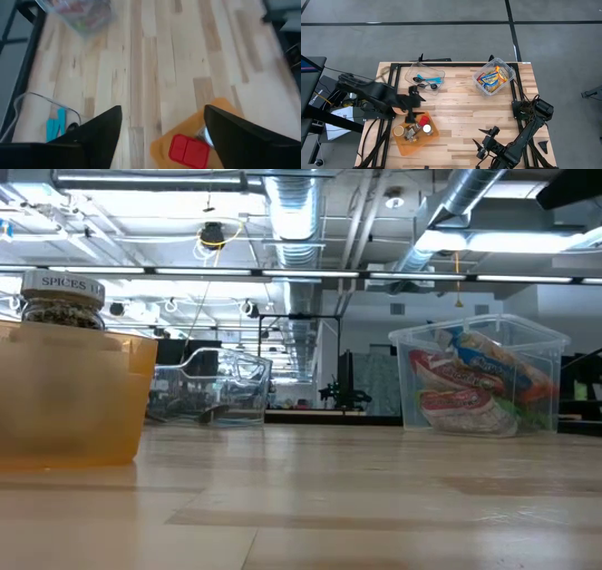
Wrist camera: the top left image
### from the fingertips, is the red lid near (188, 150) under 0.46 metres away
yes

